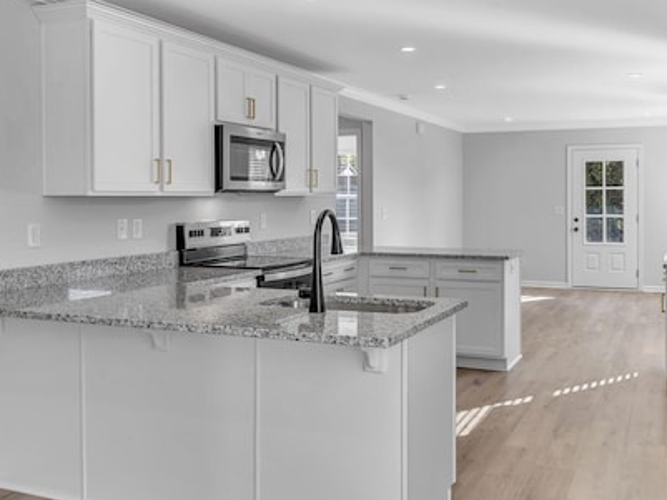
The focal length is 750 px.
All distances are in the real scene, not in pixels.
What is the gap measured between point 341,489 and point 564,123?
809cm

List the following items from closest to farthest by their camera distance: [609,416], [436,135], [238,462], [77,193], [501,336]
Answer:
[238,462], [77,193], [609,416], [501,336], [436,135]

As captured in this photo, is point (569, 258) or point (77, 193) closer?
point (77, 193)

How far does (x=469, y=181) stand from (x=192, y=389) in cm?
814

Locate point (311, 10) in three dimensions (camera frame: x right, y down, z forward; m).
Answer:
(-0.12, -1.31, 4.07)

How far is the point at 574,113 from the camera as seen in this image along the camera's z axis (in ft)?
28.9

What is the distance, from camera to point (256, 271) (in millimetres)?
4437

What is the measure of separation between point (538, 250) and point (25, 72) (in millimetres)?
7867

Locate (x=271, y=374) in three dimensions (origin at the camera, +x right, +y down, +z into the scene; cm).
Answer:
(-22, 45, 280)

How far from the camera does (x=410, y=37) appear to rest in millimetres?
4707

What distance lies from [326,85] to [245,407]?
11.4 ft

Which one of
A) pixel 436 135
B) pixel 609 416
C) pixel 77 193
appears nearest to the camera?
pixel 77 193

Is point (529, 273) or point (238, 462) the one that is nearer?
point (238, 462)

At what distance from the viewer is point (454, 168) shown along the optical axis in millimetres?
10194

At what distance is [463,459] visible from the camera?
12.0 feet

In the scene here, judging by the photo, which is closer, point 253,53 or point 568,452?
point 568,452

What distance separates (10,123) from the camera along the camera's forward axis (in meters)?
3.55

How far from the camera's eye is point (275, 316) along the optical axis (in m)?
2.67

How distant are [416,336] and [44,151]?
210cm

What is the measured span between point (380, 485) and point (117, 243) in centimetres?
227

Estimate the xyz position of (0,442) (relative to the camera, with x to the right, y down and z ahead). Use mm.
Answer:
(-1447, 838, 3417)

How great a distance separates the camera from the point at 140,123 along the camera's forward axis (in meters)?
3.93

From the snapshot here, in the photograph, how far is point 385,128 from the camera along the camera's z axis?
766 centimetres
